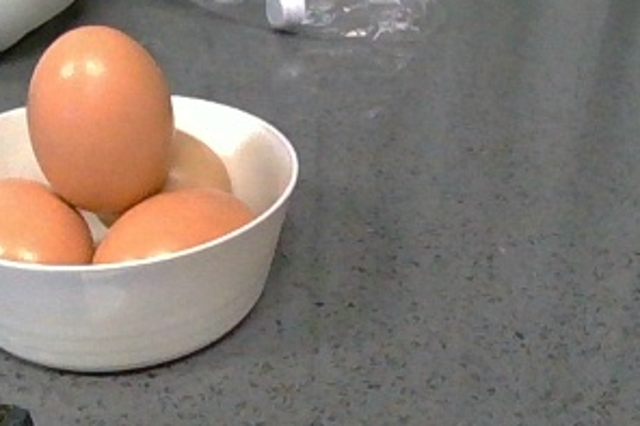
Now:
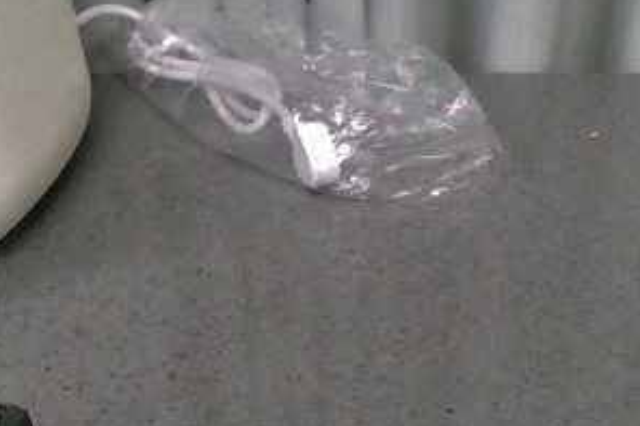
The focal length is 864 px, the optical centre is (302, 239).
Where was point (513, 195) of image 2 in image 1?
[447, 40]
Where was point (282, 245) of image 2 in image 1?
[256, 59]
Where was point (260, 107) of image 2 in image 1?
out of view
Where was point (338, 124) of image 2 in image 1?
out of view
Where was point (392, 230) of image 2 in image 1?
[347, 54]
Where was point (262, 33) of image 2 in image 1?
out of view
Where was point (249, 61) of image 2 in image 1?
out of view
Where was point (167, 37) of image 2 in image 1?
out of view
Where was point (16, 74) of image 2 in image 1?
out of view
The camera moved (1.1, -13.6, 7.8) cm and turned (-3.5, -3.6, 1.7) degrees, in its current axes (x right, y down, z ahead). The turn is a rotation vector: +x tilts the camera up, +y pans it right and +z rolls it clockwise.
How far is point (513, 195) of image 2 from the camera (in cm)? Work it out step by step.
Same point in image 1: (447, 40)
Lens distortion: small
Without the rotation = (447, 40) rotated by (3.5, 3.6, -1.7) degrees = (499, -25)
Disparity in y = -25 - 195 = -220 px
Pixels from centre = -25 - 239 = -264 px
Depth = (focal length * move down - pixels from centre * move ahead) / disparity = (864 * (-13.6) - (-264) * 7.8) / (-220) = (-11750.4 - (-2059.2)) / (-220) = -9691.2 / (-220) = 44.1 cm
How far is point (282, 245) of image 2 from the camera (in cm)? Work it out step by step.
Same point in image 1: (256, 59)
Lens distortion: small
Without the rotation = (256, 59) rotated by (3.5, 3.6, -1.7) degrees = (304, 4)
Disparity in y = 4 - 245 = -241 px
Pixels from centre = 4 - 239 = -235 px
Depth = (focal length * move down - pixels from centre * move ahead) / disparity = (864 * (-13.6) - (-235) * 7.8) / (-241) = (-11750.4 - (-1833)) / (-241) = -9917.4 / (-241) = 41.2 cm
